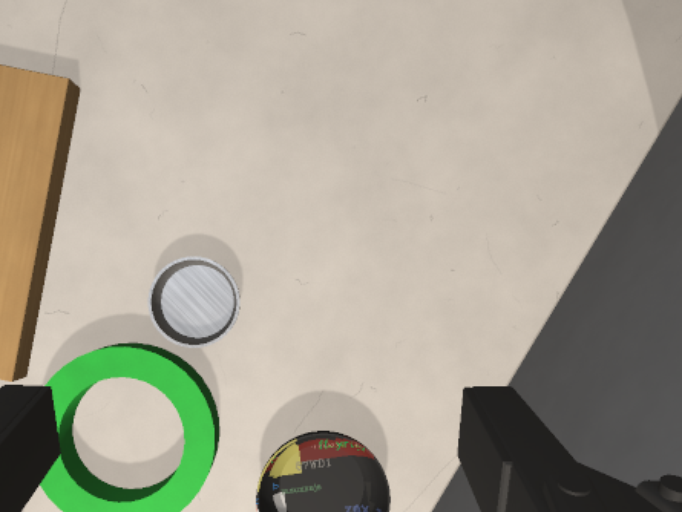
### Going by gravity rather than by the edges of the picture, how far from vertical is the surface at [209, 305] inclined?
90 degrees.

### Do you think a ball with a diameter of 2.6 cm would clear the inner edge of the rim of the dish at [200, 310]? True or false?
True.

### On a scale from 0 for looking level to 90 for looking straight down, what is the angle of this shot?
85 degrees.

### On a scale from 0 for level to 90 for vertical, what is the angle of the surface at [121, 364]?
0 degrees.

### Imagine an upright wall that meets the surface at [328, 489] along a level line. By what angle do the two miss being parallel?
90 degrees.

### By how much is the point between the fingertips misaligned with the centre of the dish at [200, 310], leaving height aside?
5.6 cm.

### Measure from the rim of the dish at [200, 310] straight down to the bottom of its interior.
1.4 cm.

